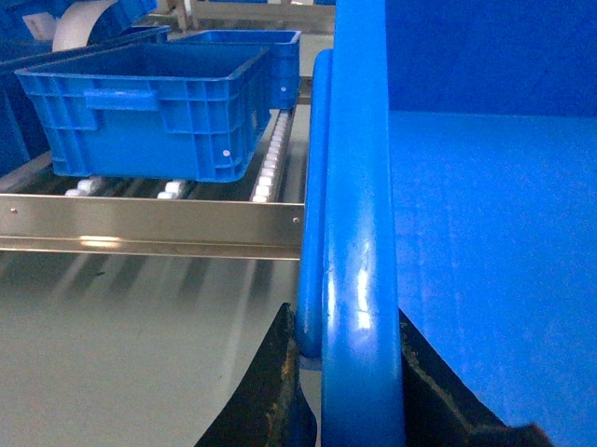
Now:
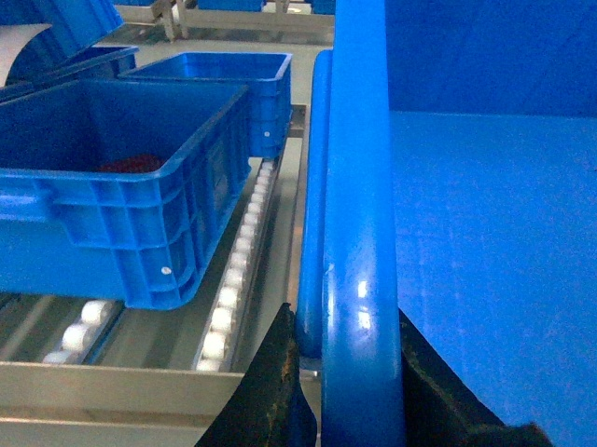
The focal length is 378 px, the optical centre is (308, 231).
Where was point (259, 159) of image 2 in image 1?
[277, 110]
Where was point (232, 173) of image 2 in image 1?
[260, 110]
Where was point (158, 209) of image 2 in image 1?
[225, 103]
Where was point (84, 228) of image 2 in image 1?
[176, 119]
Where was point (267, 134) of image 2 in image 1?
[283, 89]
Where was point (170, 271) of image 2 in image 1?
[229, 153]
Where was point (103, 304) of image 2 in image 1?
[179, 183]
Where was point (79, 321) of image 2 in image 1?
[165, 191]
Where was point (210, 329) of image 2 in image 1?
[254, 195]
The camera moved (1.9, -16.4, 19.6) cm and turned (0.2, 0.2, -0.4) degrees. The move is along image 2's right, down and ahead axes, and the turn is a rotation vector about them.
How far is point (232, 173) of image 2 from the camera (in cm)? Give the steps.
Match in image 1: (260, 110)
Lens distortion: small
With the camera's turn undone = (260, 110) rotated by (-0.2, -0.2, 0.4) degrees = (260, 111)
Shift in y = 111 - 173 = -62 px
Pixels from centre = 111 - 231 = -120 px
Depth = (focal length × move down - pixels from centre × move ahead) / shift = (378 × (-16.4) - (-120) × 19.6) / (-62) = (-6199.2 - (-2352)) / (-62) = -3847.2 / (-62) = 62.1 cm
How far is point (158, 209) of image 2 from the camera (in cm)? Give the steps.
Match in image 1: (225, 103)
Lens distortion: small
With the camera's turn undone = (225, 103) rotated by (-0.2, -0.2, 0.4) degrees = (225, 104)
Shift in y = 104 - 209 = -105 px
Pixels from centre = 104 - 231 = -127 px
Depth = (focal length × move down - pixels from centre × move ahead) / shift = (378 × (-16.4) - (-127) × 19.6) / (-105) = (-6199.2 - (-2489.2)) / (-105) = -3710 / (-105) = 35.3 cm
